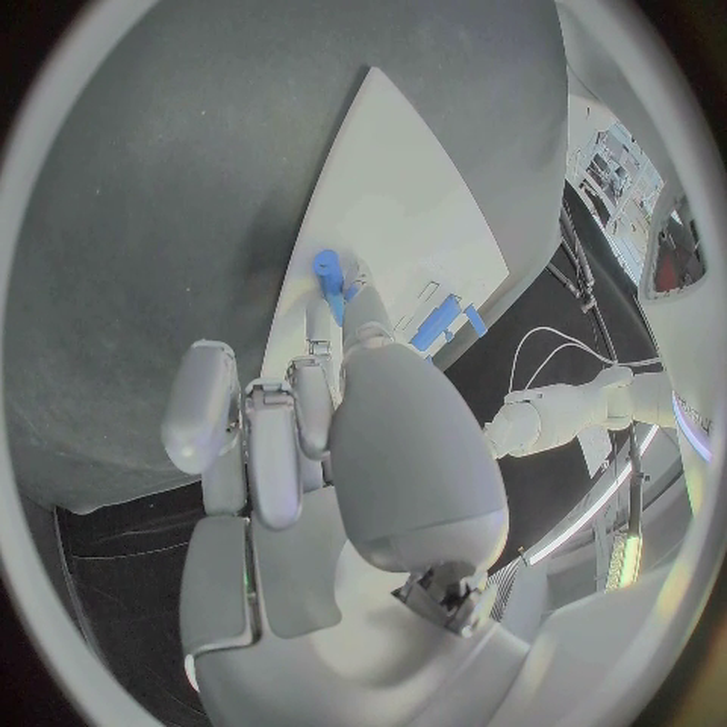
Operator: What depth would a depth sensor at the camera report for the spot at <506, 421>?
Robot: 326 mm
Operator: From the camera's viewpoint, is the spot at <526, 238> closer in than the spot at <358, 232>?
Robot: nope
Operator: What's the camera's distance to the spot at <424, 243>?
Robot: 136 mm
